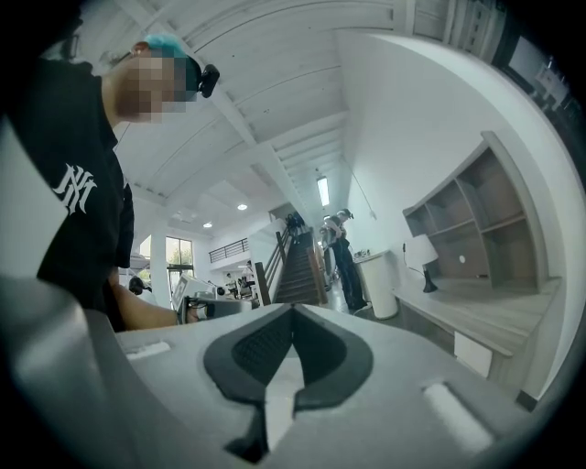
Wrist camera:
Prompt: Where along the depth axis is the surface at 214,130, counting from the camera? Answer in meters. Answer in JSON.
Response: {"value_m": 1.29}

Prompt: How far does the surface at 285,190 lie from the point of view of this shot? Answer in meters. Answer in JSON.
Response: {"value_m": 2.59}

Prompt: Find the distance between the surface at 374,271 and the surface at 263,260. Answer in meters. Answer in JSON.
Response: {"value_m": 2.79}

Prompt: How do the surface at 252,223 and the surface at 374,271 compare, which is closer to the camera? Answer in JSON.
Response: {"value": "surface at 374,271"}

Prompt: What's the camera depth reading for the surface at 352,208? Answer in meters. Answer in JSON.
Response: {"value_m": 2.97}

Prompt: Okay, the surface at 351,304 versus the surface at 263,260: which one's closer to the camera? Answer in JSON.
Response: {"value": "surface at 351,304"}

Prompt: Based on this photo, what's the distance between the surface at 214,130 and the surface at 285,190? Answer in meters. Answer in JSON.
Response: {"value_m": 1.56}

